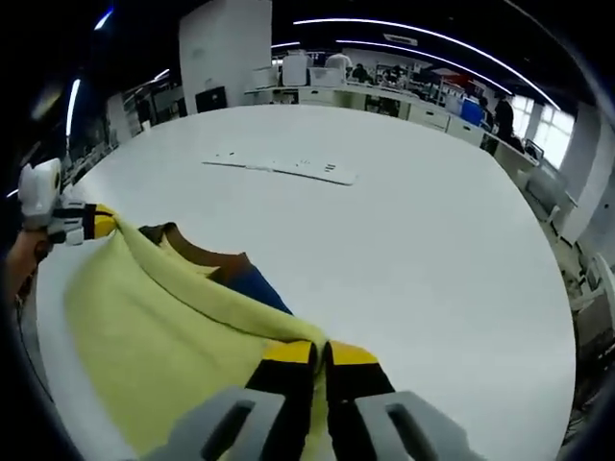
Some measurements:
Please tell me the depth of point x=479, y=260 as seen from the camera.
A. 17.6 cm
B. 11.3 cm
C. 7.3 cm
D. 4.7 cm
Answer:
A
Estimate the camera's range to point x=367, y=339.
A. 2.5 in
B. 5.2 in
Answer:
B
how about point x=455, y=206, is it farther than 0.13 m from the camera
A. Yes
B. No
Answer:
A
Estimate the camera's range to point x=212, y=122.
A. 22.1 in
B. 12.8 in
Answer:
A
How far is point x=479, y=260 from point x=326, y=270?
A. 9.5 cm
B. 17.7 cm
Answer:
B
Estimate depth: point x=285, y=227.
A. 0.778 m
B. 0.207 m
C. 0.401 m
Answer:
B
